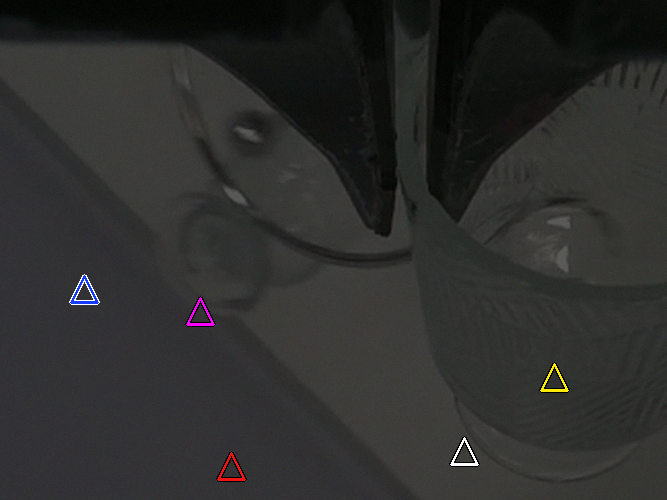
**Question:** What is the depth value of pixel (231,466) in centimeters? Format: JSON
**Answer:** {"estimate_cm": 62.9}

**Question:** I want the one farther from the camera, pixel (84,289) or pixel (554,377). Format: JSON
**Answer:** {"estimate": "pixel (84,289)"}

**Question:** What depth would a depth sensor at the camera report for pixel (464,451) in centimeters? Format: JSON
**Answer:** {"estimate_cm": 62.8}

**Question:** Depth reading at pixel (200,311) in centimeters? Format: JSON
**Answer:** {"estimate_cm": 70.7}

